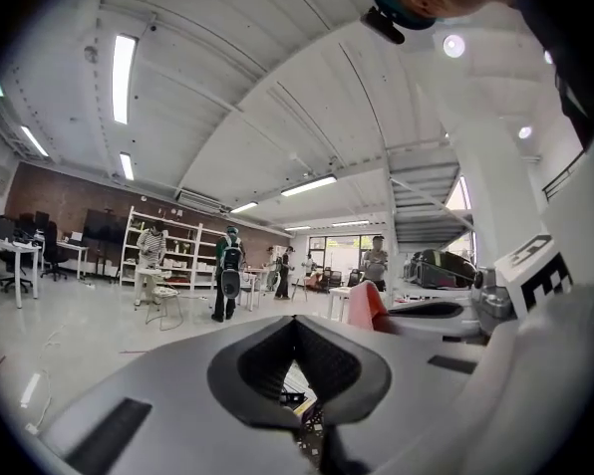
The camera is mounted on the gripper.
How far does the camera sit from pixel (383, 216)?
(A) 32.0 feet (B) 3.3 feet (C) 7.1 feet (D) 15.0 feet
D
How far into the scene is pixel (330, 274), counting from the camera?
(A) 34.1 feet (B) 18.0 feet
B
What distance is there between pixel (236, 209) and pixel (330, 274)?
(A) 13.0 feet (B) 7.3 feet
A
